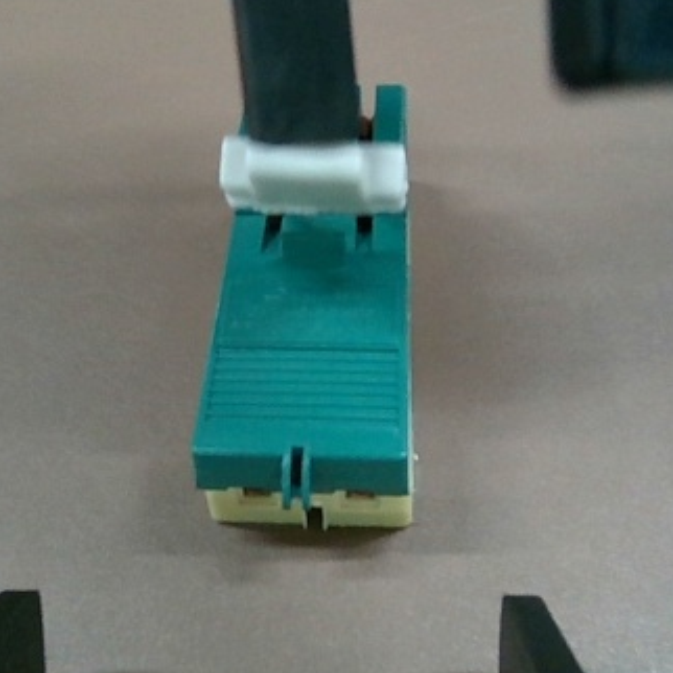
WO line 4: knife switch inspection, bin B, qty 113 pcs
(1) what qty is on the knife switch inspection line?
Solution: 113 pcs
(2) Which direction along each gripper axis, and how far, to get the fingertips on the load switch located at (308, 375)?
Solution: Move the gripper 0.008 metres to the right, 0.054 metres up and 0.004 metres forward.
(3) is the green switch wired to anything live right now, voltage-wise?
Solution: Can't tell from a photo whether there's any voltage on it.
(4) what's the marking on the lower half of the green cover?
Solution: parallel lines running across it
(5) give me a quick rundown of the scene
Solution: A green switch with a cream base and a white crossbar sits on a plain brownish-grey surface. A dark upright piece overlaps the switch's far end. Other dark parts poke in at the top right and both bottom corners, partly cut off by the frame.
